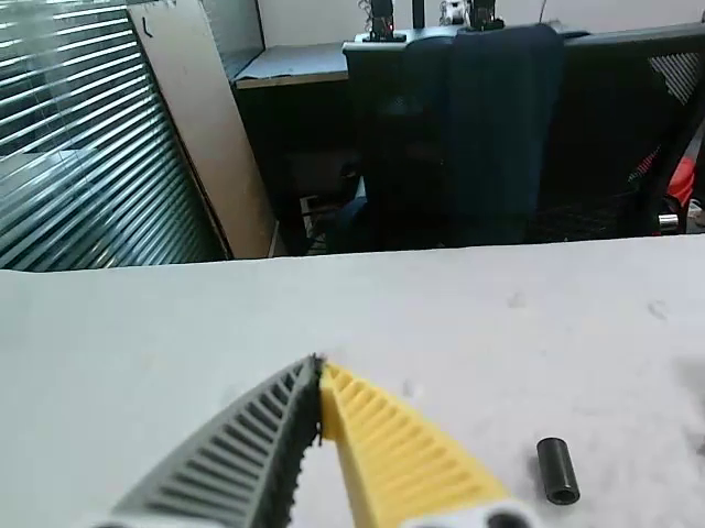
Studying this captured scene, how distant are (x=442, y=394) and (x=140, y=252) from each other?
682 mm

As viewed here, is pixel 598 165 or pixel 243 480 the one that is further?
pixel 598 165

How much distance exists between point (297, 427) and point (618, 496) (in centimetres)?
26.2

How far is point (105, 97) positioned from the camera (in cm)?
80.9

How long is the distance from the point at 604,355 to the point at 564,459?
0.119 meters

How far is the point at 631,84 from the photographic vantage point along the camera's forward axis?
57.2cm

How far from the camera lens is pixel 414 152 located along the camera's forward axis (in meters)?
0.589

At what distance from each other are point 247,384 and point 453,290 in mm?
206

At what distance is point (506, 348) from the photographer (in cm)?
39.5

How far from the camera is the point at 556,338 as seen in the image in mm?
398

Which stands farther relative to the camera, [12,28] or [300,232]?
[300,232]

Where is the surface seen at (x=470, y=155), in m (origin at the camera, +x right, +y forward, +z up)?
(0.123, 0.527, 0.117)

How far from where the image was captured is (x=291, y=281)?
0.519 meters

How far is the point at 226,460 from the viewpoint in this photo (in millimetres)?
84

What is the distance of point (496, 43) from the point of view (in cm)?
49.5

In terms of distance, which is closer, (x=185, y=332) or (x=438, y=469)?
(x=438, y=469)

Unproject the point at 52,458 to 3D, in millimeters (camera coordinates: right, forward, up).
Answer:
(-215, 354, -137)

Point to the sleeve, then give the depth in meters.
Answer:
(559, 470), 0.283 meters
